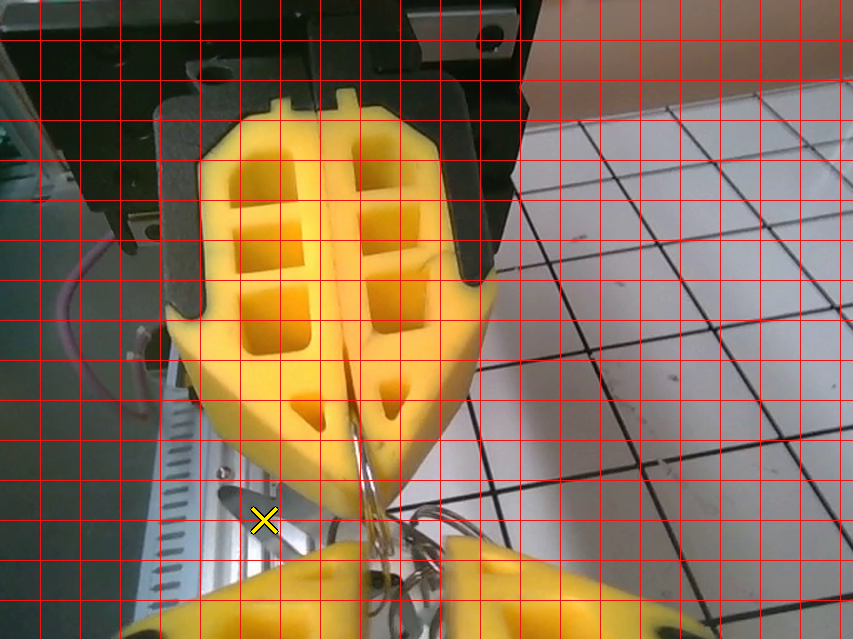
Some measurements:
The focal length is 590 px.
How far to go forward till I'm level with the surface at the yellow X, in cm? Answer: 21.8
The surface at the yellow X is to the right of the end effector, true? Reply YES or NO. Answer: NO
